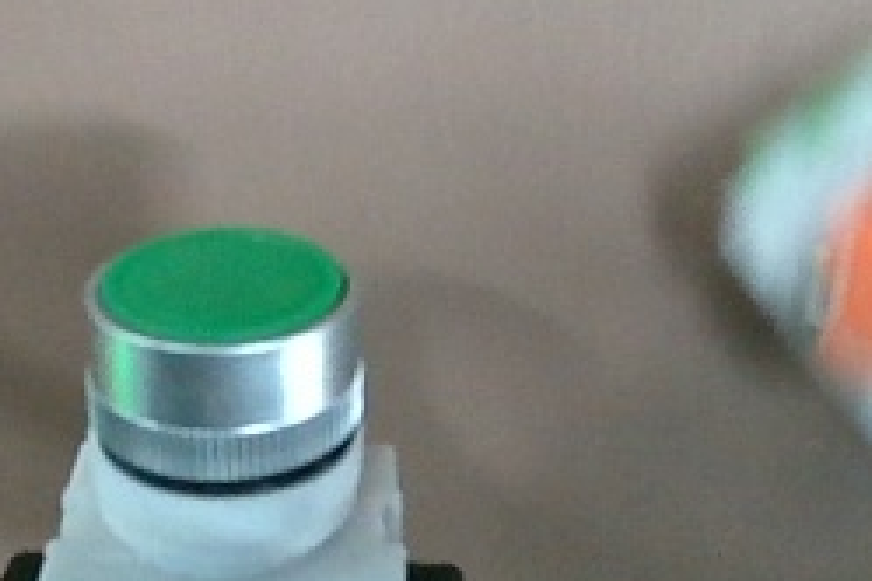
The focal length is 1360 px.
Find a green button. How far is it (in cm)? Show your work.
Pixel: (204, 285)
Edges: (99, 287), (344, 287)
Size in the image = 344 - 99 = 245 px
Real size ≈ 2.5 cm
Distance = focal length · real size / size in the image = 1360 · 2.5 / 245 = 13.9 cm
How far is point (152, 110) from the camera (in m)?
0.18
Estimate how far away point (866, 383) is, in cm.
16.5
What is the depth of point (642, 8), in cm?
17.6
